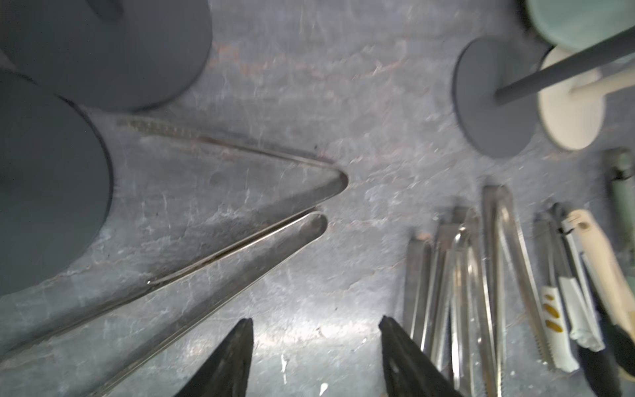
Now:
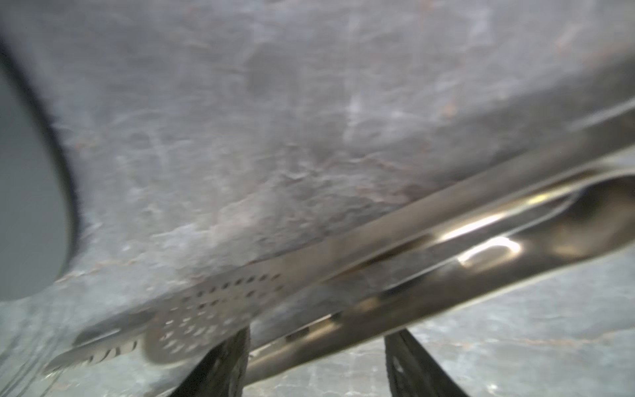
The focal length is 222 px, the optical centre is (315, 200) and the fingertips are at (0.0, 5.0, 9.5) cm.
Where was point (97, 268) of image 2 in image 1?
[89, 268]
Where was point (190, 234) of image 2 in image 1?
[166, 242]
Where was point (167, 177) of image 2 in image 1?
[163, 213]
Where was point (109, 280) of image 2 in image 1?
[94, 276]
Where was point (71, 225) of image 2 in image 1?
[88, 237]
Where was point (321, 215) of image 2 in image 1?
[233, 231]
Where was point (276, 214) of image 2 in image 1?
[214, 231]
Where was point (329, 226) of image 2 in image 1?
[236, 236]
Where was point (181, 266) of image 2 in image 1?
[153, 262]
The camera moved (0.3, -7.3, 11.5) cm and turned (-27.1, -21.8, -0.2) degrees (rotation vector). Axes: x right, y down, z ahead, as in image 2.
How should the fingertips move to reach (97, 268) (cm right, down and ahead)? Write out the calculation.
Match in image 1: (89, 268)
Lens distortion: small
Corrected for the turn = (89, 268) rotated by (27.1, 21.8, 0.2) degrees = (220, 156)
Parallax in x = 220 - 97 = 123 px
Pixels from centre = 220 - 315 = -95 px
Depth = (focal length * move right - pixels from centre * move ahead) / parallax = (222 * 0.3 - (-95) * 11.5) / 123 = (66.6 - (-1092.5)) / 123 = 1159.1 / 123 = 9.4 cm
Right of the camera ≈ -9.3 cm
Down from the camera ≈ 2.7 cm
Offset = (right, down, depth) - fingertips = (-9.3, 2.7, 9.4) - (0.0, 5.0, 9.5) = (-9.3, -2.3, -0.1) cm
Between the fingers? no
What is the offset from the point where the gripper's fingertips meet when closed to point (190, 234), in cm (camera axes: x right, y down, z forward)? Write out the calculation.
Match in image 1: (166, 242)
Lens distortion: small
Corrected for the turn = (166, 242) rotated by (27.1, 21.8, 0.2) degrees = (267, 135)
Parallax in y = 135 - 234 = -99 px
Pixels from centre = 135 - 200 = -65 px
Depth = (focal length * move down - pixels from centre * move ahead) / parallax = (222 * (-7.3) - (-65) * 11.5) / (-99) = (-1620.6 - (-747.5)) / (-99) = -873.1 / (-99) = 8.8 cm
Right of the camera ≈ -5.0 cm
Down from the camera ≈ 1.2 cm
Offset = (right, down, depth) - fingertips = (-5.0, 1.2, 8.8) - (0.0, 5.0, 9.5) = (-5.0, -3.8, -0.7) cm
Between the fingers? no
